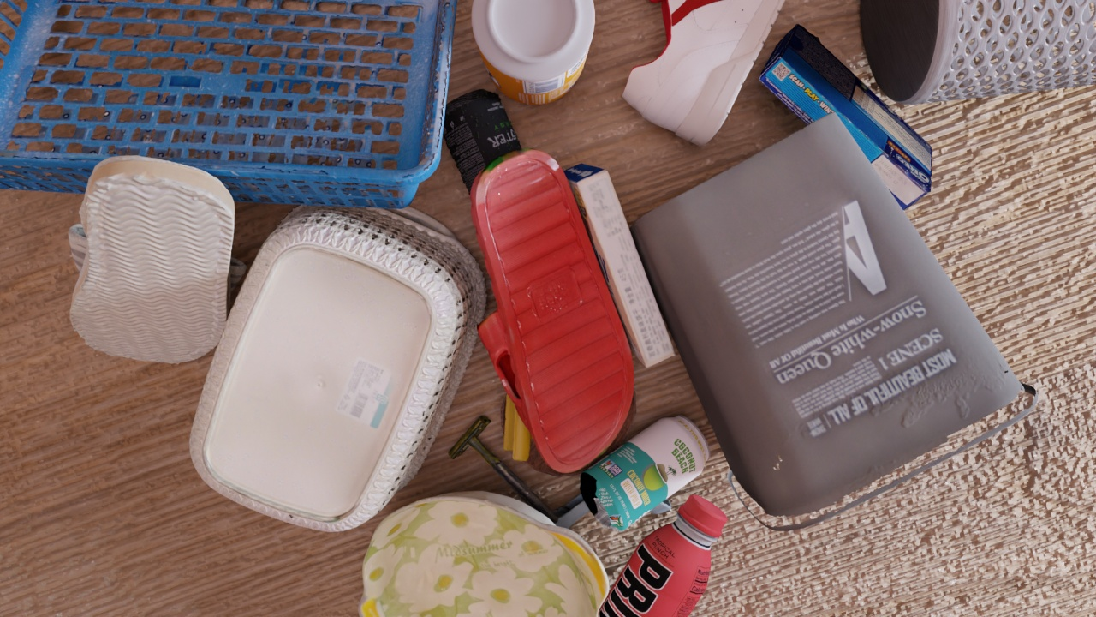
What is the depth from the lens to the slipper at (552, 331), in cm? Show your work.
Opposite edges: (487, 168), (597, 459)
Physical size across the line of sight: about 23.3 cm
Apparent size = sqrt((597 - 487)^2 + (459 - 168)^2) = 311 px
Focal length: about 790 px
Depth = focal length * physical size / apparent size = 790 * 23.3 / 311 = 59.2 cm
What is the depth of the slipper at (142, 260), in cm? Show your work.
Opposite edges: (148, 157), (150, 362)
Physical size across the line of sight: about 14.3 cm
Apparent size = sqrt((150 - 148)^2 + (362 - 157)^2) = 205 px
Depth = focal length * physical size / apparent size = 790 * 14.3 / 205 = 55.1 cm
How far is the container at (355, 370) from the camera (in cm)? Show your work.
Opposite edges: (408, 207), (283, 520)
Physical size across the line of sight: about 25.3 cm
Apparent size = sqrt((408 - 283)^2 + (520 - 207)^2) = 337 px
Depth = focal length * physical size / apparent size = 790 * 25.3 / 337 = 59.3 cm
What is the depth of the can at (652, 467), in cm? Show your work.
Opposite edges: (590, 511), (700, 431)
Physical size across the line of sight: about 10.9 cm
Apparent size = sqrt((700 - 590)^2 + (511 - 431)^2) = 136 px
Depth = focal length * physical size / apparent size = 790 * 10.9 / 136 = 63.3 cm
